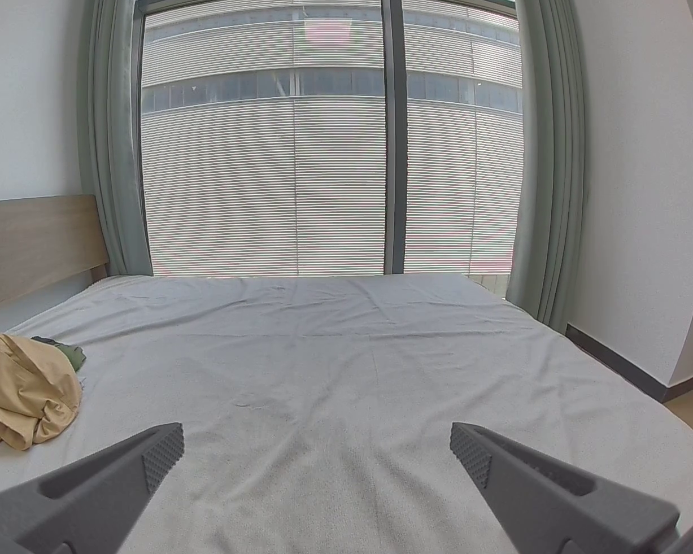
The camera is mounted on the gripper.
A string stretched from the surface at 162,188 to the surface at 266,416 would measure 4.8 feet.
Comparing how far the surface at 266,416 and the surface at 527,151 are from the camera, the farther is the surface at 527,151.
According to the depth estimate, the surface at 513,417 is 1.6 feet from the camera.
